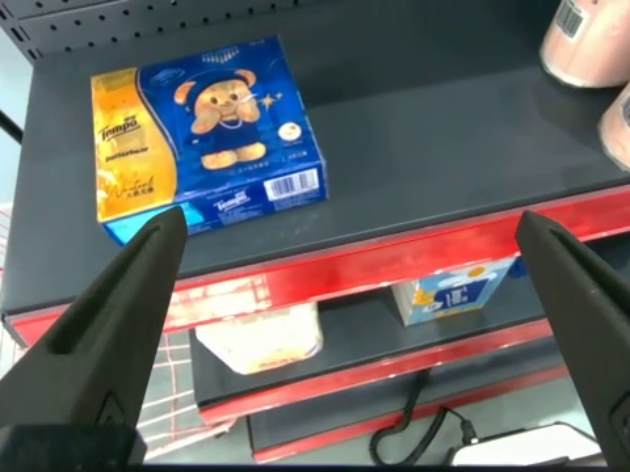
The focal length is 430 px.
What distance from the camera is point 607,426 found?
0.285 ft

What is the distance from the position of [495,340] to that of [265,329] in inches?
15.98

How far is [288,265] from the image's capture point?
1.052ft

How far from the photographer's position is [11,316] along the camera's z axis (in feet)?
1.047

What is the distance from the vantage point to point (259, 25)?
44.3 centimetres

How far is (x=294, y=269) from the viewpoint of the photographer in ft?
1.057

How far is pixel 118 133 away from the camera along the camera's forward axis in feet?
1.044

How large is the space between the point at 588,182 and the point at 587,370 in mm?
296

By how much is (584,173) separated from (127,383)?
36.4cm

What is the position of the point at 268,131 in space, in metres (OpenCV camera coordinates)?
(-0.034, -0.075, 0.310)

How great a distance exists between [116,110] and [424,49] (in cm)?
28.3

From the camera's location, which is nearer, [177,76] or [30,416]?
[30,416]

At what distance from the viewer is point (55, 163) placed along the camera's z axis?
0.370 m

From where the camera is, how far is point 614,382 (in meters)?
0.084

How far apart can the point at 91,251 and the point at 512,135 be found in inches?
13.89

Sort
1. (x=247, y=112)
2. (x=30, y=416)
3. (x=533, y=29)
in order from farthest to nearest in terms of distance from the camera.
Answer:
(x=533, y=29), (x=247, y=112), (x=30, y=416)

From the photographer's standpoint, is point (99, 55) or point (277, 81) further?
point (99, 55)

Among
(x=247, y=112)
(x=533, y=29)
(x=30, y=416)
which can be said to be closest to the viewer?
(x=30, y=416)

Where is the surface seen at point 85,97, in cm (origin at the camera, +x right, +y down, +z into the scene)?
(-21.6, -13.1, 40.7)

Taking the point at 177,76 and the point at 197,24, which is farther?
the point at 197,24

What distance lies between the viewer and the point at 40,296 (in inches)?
12.59

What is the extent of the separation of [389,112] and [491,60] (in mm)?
117

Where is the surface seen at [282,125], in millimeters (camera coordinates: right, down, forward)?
(-24, -81, 312)
